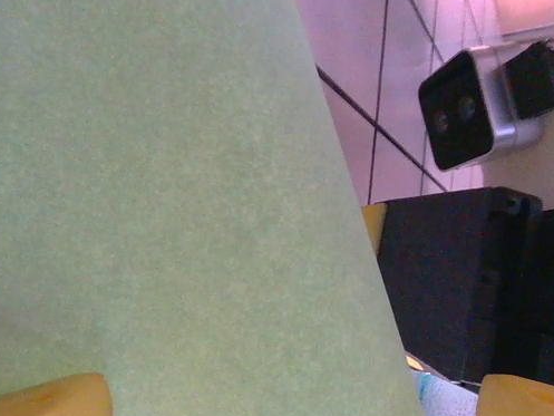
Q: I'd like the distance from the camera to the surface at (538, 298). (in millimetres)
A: About 124mm.
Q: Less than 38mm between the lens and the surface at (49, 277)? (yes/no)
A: No.
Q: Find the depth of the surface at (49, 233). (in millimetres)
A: I'd estimate 86mm.
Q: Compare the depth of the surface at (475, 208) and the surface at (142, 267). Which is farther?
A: The surface at (475, 208) is farther.
